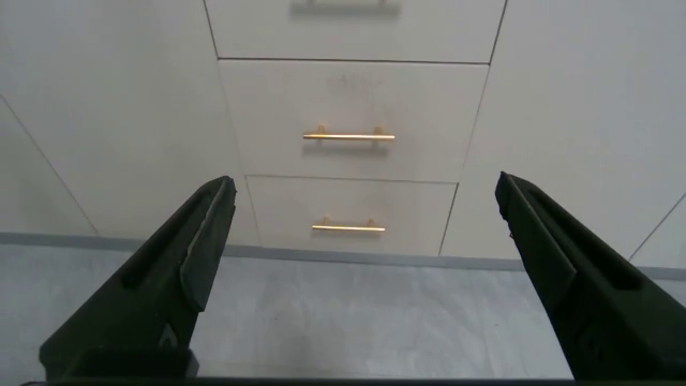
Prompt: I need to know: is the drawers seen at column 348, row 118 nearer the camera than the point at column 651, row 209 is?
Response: yes

